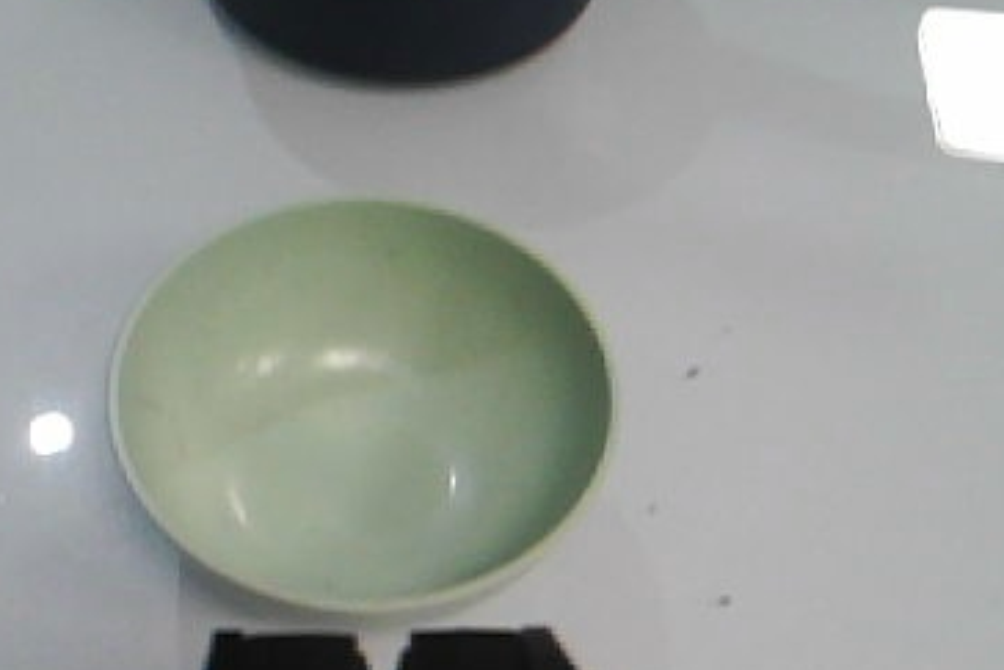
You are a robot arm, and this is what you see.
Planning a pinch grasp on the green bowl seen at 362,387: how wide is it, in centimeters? ~13.8 cm.
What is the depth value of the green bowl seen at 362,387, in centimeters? ~42.9 cm.
